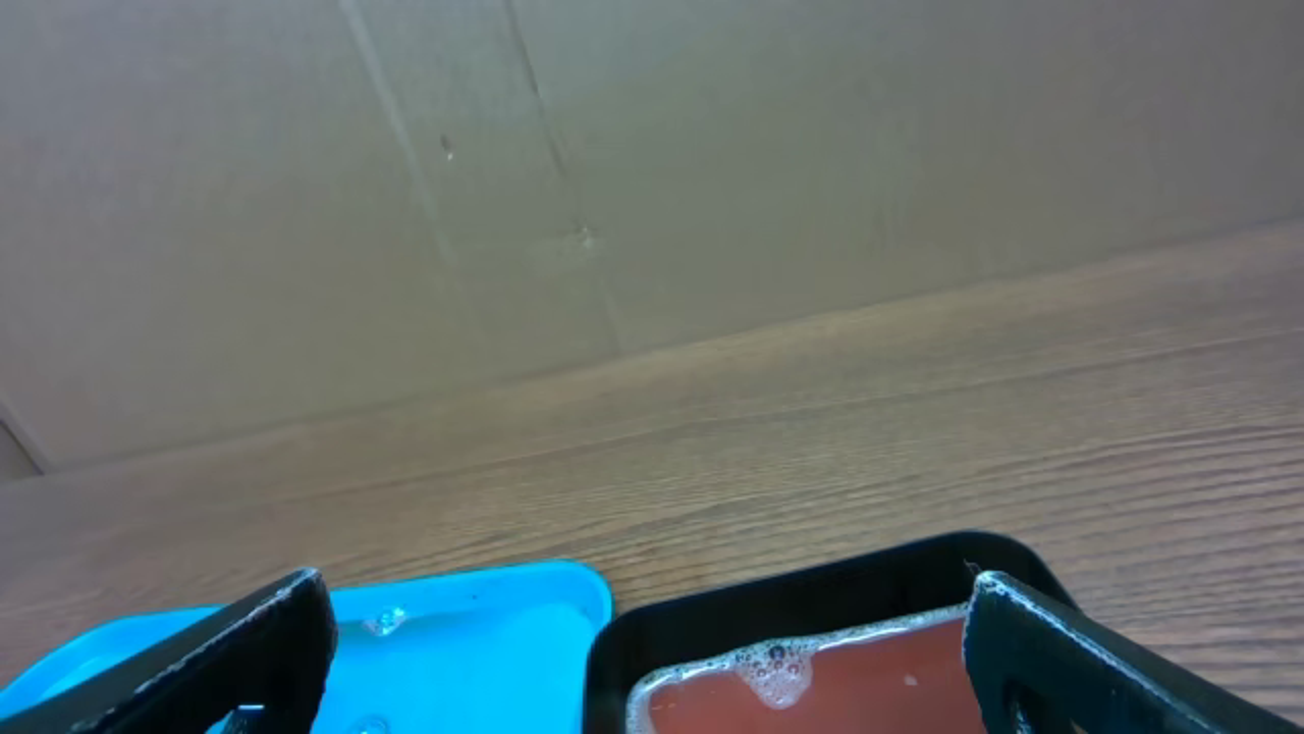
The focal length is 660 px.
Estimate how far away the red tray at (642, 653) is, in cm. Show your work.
Real size: about 18.9 cm
Edge pixels: (584, 682), (1038, 558)
Size in pixels = sqrt((1038 - 584)^2 + (682 - 558)^2) = 471 px
Distance from the camera = focal length * real size / size in pixels = 660 * 18.9 / 471 = 26.5 cm
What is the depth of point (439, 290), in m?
0.671
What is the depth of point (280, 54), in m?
0.594
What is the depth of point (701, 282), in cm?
62.4
